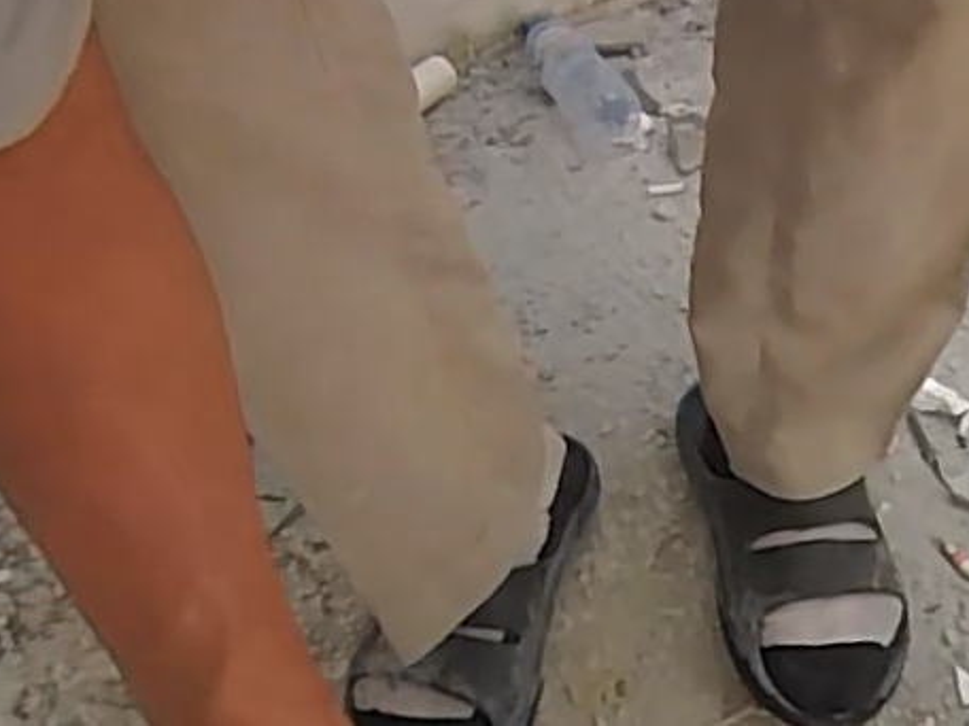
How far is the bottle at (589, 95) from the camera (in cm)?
126.3
